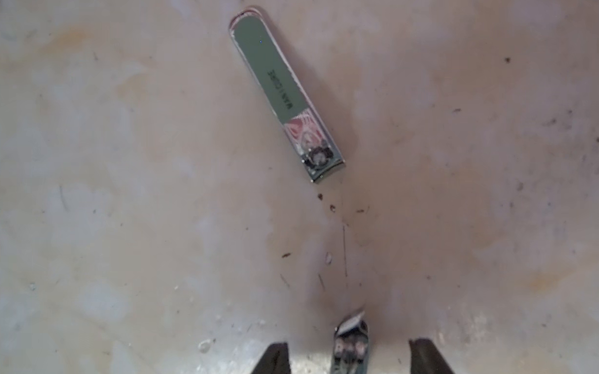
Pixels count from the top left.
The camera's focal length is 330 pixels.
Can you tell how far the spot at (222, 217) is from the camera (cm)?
12.2 centimetres
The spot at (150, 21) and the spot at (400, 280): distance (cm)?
12.2 centimetres
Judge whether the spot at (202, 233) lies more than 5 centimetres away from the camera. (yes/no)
yes
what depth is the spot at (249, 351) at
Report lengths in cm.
12.3 centimetres
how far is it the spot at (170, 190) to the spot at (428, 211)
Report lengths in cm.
9.2 centimetres
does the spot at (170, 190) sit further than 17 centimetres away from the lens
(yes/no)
no
